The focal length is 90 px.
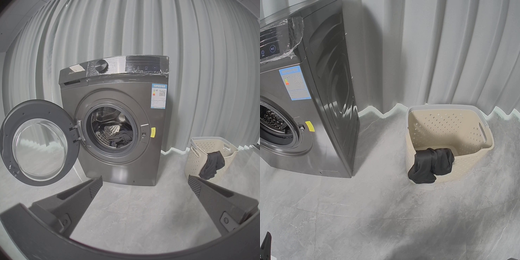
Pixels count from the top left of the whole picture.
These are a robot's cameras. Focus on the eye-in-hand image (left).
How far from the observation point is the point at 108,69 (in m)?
0.365

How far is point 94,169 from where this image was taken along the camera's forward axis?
654mm

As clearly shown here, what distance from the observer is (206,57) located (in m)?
0.586

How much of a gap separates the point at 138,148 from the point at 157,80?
366 mm

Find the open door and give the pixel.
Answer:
[39, 142]

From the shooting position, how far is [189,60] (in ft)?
2.185

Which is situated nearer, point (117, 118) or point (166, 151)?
point (117, 118)

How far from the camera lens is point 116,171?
61.6 centimetres

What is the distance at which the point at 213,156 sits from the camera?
0.392 meters

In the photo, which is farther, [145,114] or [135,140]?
[135,140]

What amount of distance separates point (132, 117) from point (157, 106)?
0.135 metres

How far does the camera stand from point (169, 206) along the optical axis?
471 mm

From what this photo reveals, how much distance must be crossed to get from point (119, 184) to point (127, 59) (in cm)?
83.3

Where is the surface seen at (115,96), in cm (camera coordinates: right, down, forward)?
(-7.4, -16.0, 42.9)

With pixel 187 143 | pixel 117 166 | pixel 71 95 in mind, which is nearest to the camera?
pixel 71 95

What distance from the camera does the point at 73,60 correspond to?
2.625 feet

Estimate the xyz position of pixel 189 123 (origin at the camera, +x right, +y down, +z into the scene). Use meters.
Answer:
(0.652, -0.080, 0.868)

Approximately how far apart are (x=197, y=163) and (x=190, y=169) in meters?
0.133

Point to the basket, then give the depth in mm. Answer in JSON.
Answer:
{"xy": [194, 160], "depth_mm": 554}
